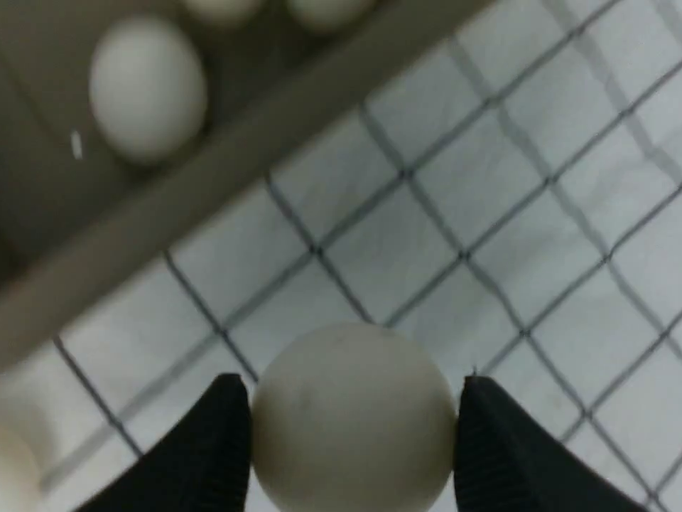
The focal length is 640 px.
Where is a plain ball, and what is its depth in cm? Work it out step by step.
Location: (149, 87)
Edge pixels: (91, 105), (203, 73)
Size in pixels = sqrt((203 - 91)**2 + (105 - 73)**2) = 116 px
True size ~ 3.6 cm
Depth = focal length * true size / size in pixels = 640 * 3.6 / 116 = 19.9 cm
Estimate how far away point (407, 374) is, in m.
0.12
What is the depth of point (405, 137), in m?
0.24
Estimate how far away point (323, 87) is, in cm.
11.8
